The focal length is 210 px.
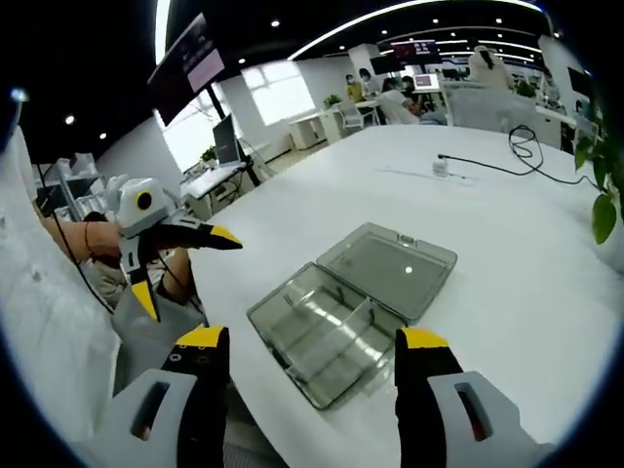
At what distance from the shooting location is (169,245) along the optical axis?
25.2cm

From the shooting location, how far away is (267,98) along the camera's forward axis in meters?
4.368

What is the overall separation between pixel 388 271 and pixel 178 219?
30.1 centimetres

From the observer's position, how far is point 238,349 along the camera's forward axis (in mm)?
259

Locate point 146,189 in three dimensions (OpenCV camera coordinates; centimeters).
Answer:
(-20.5, -6.0, 18.9)

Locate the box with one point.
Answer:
(327, 332)

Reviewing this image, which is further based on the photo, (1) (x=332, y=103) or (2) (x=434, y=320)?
(1) (x=332, y=103)

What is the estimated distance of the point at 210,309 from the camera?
347mm

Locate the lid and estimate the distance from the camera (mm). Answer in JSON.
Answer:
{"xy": [396, 265], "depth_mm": 256}

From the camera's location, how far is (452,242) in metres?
0.272

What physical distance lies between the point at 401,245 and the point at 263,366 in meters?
0.254

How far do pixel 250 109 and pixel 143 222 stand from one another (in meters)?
5.358

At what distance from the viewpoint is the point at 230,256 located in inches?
18.56

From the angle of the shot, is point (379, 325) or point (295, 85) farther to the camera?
point (295, 85)

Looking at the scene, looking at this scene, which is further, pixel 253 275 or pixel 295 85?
pixel 295 85

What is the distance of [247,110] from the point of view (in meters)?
4.248

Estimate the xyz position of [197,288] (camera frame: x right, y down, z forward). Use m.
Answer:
(-0.270, 0.116, 0.418)

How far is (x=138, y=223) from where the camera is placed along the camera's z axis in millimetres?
195

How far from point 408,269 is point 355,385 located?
160 millimetres
